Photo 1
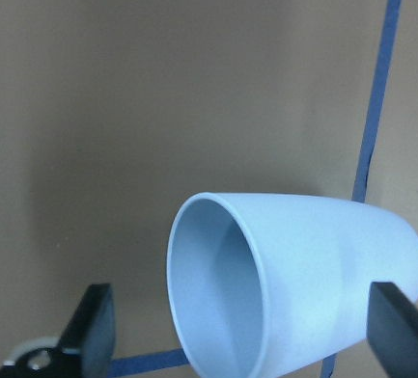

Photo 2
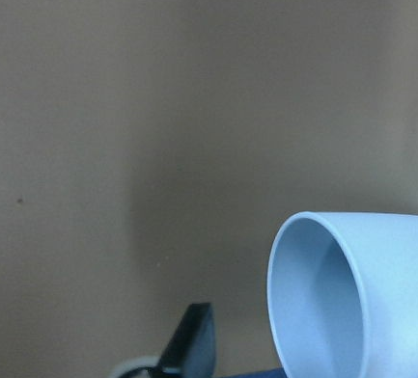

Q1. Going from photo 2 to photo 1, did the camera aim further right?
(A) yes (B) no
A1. A

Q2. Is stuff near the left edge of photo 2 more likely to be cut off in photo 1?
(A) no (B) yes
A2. B

